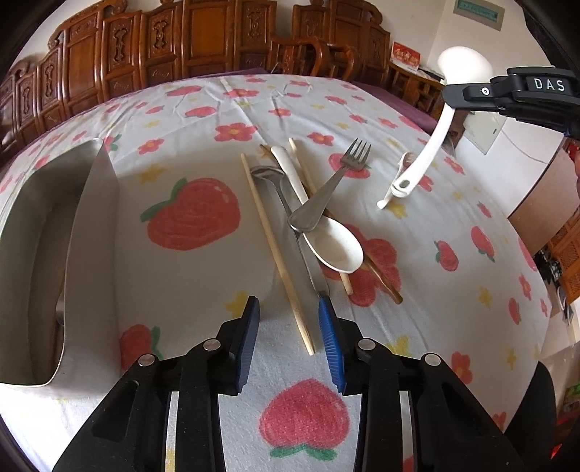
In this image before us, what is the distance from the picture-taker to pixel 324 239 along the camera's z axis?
0.509ft

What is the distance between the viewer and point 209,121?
254 millimetres

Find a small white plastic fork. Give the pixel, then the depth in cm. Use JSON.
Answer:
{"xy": [382, 204], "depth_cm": 19.2}

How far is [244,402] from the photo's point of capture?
0.095m

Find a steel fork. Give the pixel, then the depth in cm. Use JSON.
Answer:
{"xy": [328, 188], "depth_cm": 17.8}

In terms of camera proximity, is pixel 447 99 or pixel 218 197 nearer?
pixel 447 99

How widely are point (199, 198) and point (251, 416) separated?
0.527 ft

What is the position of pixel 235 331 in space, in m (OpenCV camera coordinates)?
(-0.023, 0.035, 0.087)

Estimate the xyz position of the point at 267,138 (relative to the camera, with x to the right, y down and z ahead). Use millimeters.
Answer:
(-26, -127, 239)

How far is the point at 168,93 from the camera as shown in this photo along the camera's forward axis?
331 millimetres

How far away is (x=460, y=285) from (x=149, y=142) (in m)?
0.376

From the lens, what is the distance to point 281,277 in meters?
0.141

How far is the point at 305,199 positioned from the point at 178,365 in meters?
0.147

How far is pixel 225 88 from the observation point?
13.87 inches

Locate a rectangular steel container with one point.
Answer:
(72, 235)

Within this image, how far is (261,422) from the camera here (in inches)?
3.54

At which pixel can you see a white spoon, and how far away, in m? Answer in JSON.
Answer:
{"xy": [334, 249], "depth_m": 0.150}

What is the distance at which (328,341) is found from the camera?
0.093m

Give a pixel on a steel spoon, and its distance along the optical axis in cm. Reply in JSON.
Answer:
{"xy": [268, 173], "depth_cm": 19.9}

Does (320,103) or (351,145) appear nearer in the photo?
(351,145)

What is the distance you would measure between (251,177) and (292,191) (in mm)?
40

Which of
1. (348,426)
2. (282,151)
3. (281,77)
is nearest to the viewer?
(348,426)
